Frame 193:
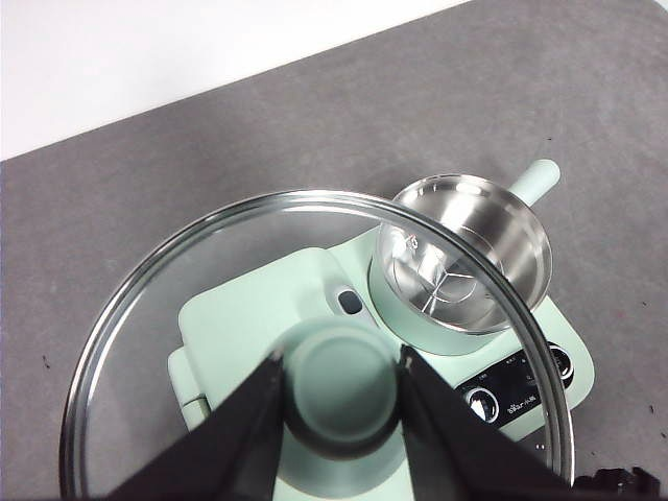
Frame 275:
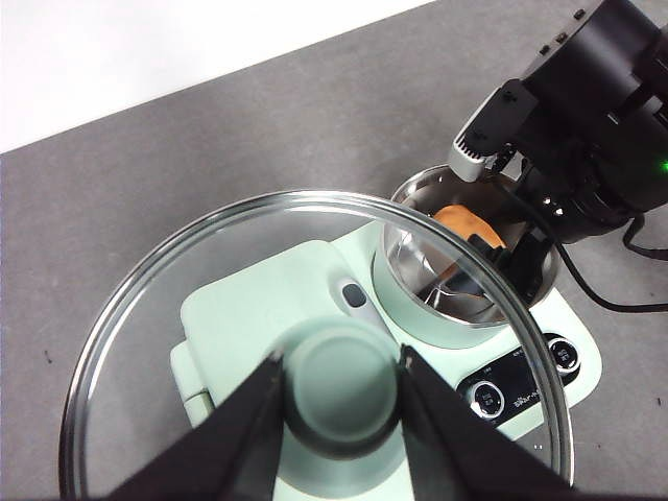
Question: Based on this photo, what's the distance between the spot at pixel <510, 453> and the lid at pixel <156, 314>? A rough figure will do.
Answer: 50 cm

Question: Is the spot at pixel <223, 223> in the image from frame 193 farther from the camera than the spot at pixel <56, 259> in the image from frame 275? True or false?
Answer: False

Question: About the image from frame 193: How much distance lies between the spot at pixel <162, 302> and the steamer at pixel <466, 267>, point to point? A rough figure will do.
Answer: 44 cm

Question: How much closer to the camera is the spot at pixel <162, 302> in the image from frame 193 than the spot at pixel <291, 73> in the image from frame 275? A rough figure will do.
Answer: 14 cm

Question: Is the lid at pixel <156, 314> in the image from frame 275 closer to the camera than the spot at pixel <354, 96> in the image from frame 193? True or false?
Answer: True

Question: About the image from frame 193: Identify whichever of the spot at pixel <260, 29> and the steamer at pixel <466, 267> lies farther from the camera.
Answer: The spot at pixel <260, 29>

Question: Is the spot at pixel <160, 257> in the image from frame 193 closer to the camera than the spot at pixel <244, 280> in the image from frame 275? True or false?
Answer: True

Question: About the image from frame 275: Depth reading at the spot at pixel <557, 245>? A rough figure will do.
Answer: 38 cm

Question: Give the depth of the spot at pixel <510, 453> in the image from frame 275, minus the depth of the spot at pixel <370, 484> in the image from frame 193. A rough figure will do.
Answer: -4 cm

